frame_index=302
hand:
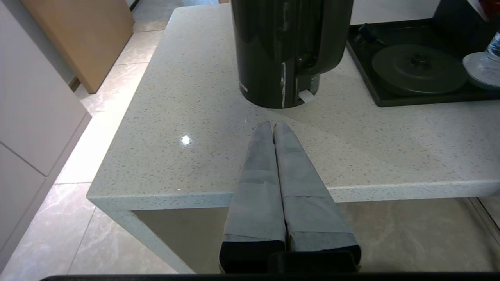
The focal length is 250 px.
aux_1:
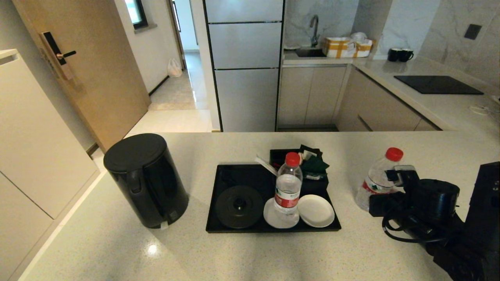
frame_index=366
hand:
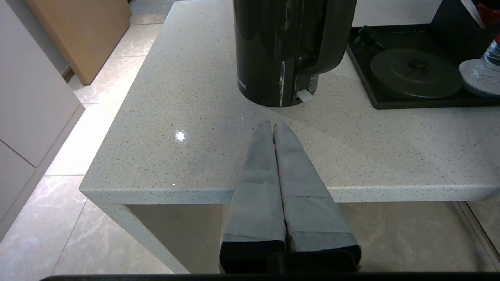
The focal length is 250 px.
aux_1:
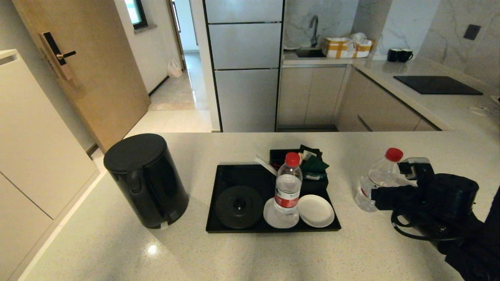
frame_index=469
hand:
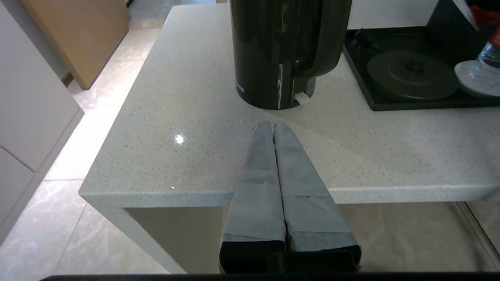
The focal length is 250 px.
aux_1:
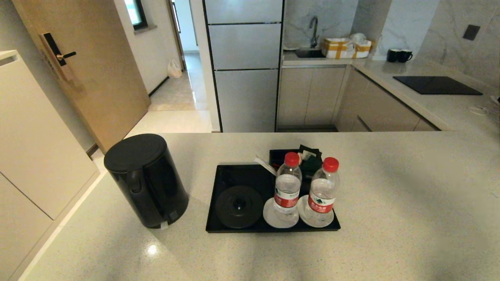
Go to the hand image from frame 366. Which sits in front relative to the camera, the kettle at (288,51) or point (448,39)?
The kettle at (288,51)
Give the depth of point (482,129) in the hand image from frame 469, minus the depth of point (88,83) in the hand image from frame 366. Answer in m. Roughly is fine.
-1.78m
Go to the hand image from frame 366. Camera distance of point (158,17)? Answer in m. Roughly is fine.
3.02m
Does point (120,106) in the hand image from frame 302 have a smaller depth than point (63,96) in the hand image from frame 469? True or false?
False
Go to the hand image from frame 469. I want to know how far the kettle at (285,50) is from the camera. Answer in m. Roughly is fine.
0.32m
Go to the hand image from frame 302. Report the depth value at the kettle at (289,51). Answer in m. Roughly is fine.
0.32m
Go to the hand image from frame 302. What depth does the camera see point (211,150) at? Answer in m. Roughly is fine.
0.36m
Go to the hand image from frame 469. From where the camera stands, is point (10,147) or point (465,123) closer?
Point (465,123)
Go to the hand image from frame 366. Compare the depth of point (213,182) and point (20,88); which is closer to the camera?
Point (213,182)
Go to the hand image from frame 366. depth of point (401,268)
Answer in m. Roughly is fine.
0.98m
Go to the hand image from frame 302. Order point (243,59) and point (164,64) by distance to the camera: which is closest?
Point (243,59)
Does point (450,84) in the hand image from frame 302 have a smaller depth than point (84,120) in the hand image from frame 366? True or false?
True
